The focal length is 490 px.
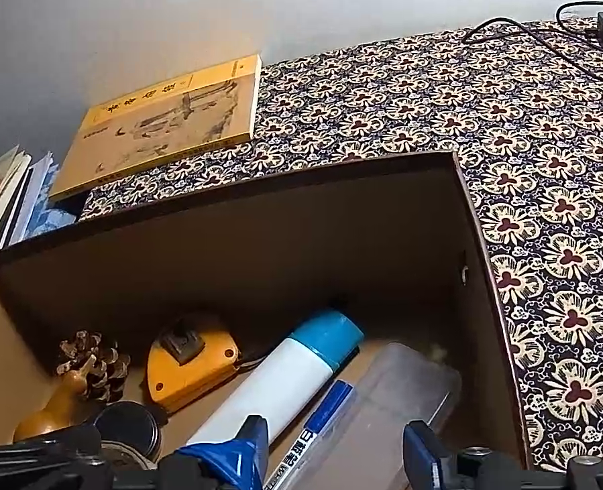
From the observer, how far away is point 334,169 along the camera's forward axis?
0.848ft

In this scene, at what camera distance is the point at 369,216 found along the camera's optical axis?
0.277 meters

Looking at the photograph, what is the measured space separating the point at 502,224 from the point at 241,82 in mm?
355

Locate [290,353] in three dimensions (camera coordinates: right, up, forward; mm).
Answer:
(-7, -63, 290)

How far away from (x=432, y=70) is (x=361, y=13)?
128 mm

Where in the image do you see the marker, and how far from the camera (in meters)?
(308, 437), 0.260 meters

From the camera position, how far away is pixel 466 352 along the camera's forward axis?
0.283 meters

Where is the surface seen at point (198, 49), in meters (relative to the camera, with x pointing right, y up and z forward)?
(-0.134, 0.252, 0.600)

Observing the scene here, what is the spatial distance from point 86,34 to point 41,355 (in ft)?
1.408

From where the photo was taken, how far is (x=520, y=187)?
1.201ft

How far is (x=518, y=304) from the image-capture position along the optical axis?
0.298m

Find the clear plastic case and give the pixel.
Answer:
(366,446)

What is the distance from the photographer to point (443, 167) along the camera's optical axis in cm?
24.9

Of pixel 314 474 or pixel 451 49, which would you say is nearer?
pixel 314 474

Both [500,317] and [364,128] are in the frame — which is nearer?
[500,317]

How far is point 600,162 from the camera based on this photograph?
1.179 ft

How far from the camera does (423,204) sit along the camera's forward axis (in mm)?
265

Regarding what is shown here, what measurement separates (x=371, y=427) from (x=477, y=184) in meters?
0.215

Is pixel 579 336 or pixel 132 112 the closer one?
pixel 579 336
